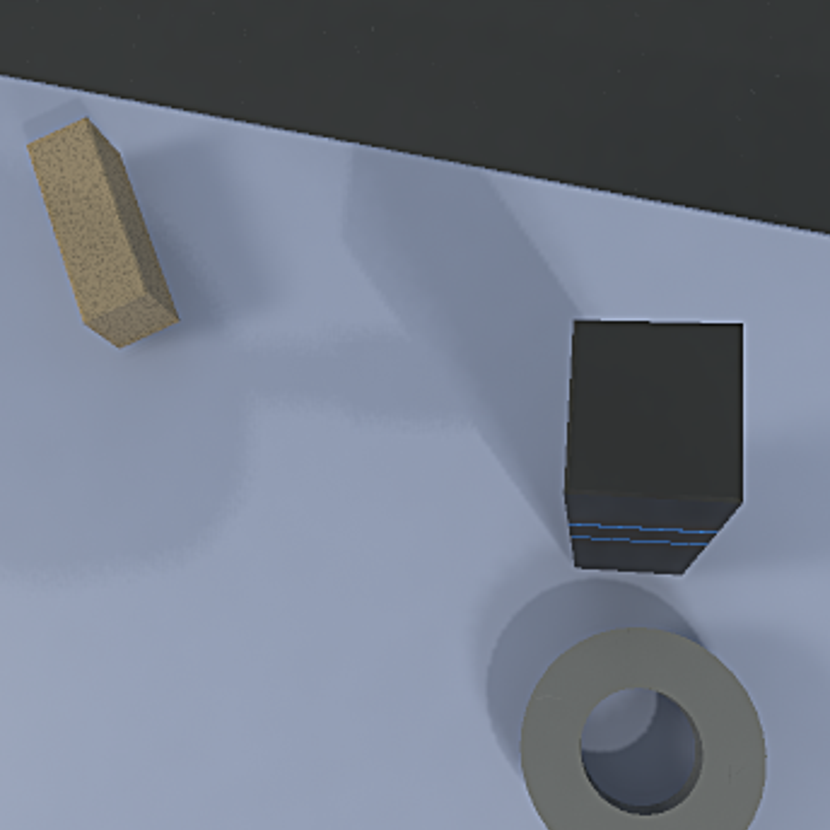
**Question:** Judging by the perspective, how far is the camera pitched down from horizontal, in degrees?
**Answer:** 71

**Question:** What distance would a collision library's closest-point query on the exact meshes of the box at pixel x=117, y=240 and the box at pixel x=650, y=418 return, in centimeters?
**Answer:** 14.5

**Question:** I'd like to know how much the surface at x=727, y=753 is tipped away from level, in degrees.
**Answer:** 0

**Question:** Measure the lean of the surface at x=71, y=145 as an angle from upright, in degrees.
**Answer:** 90

